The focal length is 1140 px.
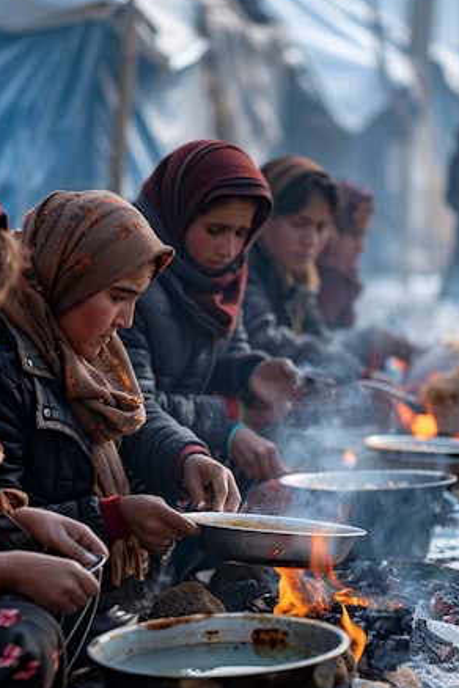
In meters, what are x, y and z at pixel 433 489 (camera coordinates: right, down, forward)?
(0.76, 0.54, 4.24)

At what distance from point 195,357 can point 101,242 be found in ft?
5.16

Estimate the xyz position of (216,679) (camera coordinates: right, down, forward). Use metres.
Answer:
(-0.03, 0.70, 2.36)

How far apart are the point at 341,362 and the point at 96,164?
11.7ft

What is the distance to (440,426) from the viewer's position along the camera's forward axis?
6.72 metres

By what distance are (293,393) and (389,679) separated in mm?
2190

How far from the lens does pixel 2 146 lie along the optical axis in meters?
8.67

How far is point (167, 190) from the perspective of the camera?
4759 mm

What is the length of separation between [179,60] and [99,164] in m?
1.27

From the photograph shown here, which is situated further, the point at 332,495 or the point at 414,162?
the point at 414,162

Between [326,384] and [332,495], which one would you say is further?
[326,384]

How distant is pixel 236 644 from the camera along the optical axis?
2718mm

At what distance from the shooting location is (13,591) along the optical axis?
2.50 m

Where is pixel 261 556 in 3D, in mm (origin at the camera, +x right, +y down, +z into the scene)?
(88, 578, 3072)

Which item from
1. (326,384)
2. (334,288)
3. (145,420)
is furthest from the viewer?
(334,288)

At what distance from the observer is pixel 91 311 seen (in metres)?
3.37

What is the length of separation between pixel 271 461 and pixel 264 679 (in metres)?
2.08

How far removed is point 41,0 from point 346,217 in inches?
107

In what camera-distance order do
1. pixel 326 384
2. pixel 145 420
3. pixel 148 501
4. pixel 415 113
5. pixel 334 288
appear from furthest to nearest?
1. pixel 415 113
2. pixel 334 288
3. pixel 326 384
4. pixel 145 420
5. pixel 148 501

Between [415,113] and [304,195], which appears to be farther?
[415,113]

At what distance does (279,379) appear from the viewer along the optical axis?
5.07 meters

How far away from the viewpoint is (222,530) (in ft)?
10.1

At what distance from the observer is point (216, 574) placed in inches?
154
